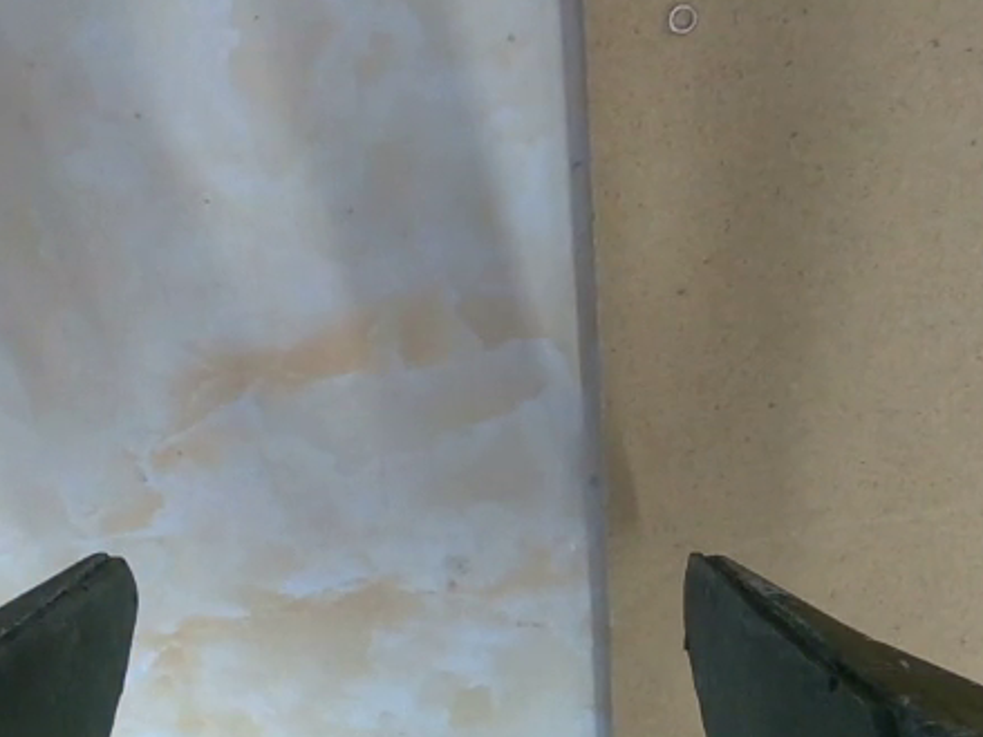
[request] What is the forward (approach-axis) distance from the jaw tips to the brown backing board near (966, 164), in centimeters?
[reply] 3.7 cm.
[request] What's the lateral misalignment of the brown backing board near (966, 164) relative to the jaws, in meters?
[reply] Right by 0.080 m.
